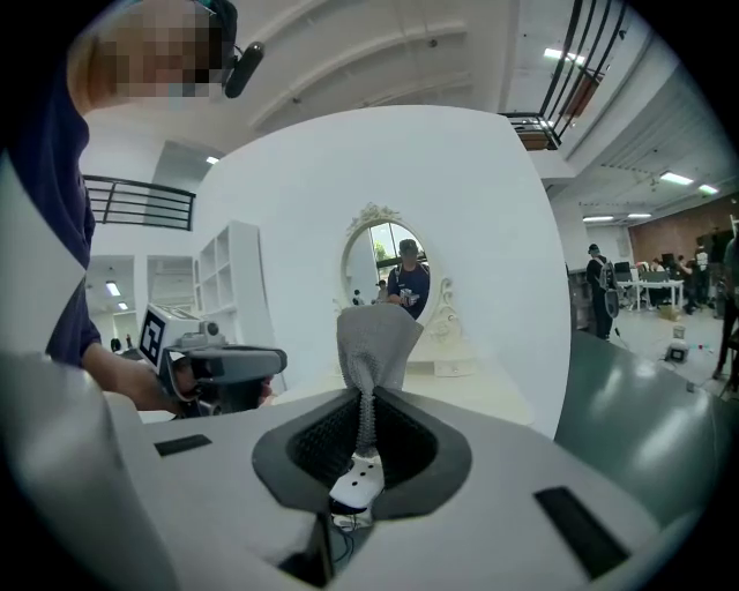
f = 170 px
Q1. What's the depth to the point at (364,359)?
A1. That's 0.108 m.

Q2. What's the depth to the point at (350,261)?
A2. That's 0.947 m.

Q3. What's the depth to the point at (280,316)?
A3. That's 1.185 m.

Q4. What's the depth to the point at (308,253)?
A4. That's 1.041 m.

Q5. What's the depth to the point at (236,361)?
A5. That's 0.138 m.

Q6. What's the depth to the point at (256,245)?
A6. That's 1.221 m.

